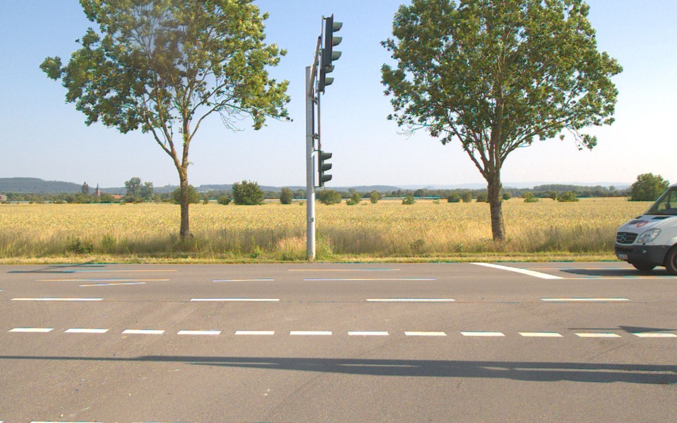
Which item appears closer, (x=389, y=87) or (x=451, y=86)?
(x=451, y=86)

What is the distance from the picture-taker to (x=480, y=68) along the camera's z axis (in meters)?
33.6

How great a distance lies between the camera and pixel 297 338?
883 centimetres

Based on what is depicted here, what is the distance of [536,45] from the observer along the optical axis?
33200 millimetres

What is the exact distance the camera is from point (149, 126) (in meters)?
33.6

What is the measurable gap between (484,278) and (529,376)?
1022 centimetres

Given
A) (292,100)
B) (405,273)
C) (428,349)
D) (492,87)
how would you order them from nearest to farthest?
(428,349) < (405,273) < (492,87) < (292,100)

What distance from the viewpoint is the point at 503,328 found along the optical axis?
9815 millimetres

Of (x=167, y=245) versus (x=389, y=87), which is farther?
(x=389, y=87)

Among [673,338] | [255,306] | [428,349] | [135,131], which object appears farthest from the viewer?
[135,131]

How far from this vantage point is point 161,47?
3249 cm

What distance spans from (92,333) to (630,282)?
37.8ft

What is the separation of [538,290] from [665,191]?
7828 mm

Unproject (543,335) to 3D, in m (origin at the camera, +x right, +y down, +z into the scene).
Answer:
(2.46, 1.42, 9.19)

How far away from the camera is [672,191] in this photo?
65.4 feet

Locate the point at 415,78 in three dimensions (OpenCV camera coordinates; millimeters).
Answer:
(3794, -6324, 37648)

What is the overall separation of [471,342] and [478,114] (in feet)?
84.8

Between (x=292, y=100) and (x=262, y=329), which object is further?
(x=292, y=100)

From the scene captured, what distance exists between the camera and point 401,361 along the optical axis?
24.8 feet

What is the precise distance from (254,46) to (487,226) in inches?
599

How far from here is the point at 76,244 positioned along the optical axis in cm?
3232

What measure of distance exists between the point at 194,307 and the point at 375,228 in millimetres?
28666

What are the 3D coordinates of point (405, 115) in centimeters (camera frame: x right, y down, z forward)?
(318, -434, 3586)
